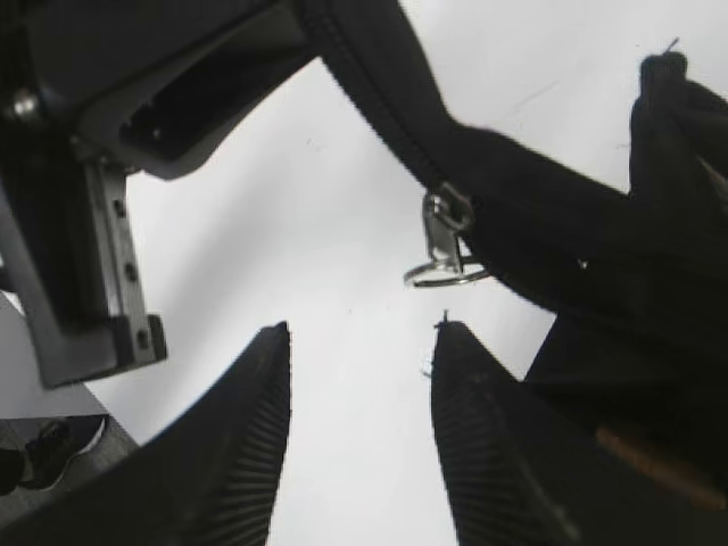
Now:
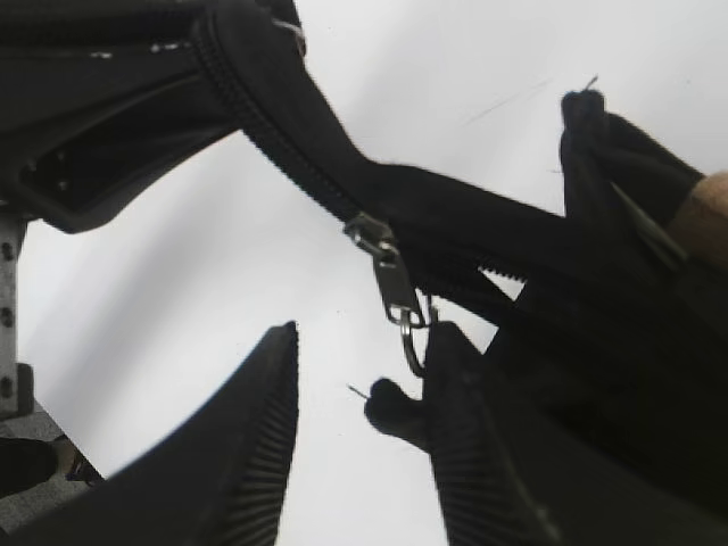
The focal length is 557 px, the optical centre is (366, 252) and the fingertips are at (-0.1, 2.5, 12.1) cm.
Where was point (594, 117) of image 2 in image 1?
[675, 80]
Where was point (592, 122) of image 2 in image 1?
[673, 85]
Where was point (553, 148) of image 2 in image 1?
[622, 121]
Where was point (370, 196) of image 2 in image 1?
[454, 164]
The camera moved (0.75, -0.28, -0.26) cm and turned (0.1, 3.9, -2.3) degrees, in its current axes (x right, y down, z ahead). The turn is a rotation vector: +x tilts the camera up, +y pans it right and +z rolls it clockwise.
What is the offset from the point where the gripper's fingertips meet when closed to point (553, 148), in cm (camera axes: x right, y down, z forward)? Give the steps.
In image 1: (622, 121)
Lens distortion: too large to triangulate
Depth: about 30.3 cm
Right of the camera = (x - centre x) * depth / focal length = (553 - 366) * 30.3 / 557 = 10.2 cm
Down from the camera = (y - centre y) * depth / focal length = (148 - 252) * 30.3 / 557 = -5.7 cm
From the fingertips = (right, down, depth) - fingertips = (10.2, -5.7, 30.3) - (-0.1, 2.5, 12.1) = (10.3, -8.2, 18.2) cm
Between the fingers? no
